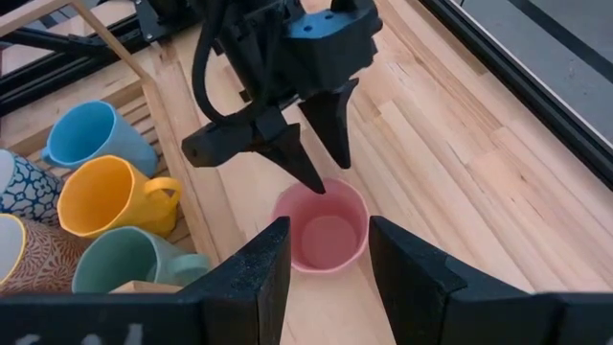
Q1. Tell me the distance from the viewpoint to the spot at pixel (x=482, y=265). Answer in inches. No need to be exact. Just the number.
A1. 13

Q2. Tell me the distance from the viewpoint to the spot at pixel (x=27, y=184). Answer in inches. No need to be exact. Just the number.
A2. 14

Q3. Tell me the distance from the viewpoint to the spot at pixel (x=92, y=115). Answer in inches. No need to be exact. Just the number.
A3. 15

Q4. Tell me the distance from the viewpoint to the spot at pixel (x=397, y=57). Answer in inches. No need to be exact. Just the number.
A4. 18

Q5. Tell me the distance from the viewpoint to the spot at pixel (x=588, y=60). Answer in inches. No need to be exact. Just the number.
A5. 53

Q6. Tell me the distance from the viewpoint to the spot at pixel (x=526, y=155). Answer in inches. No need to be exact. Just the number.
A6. 14

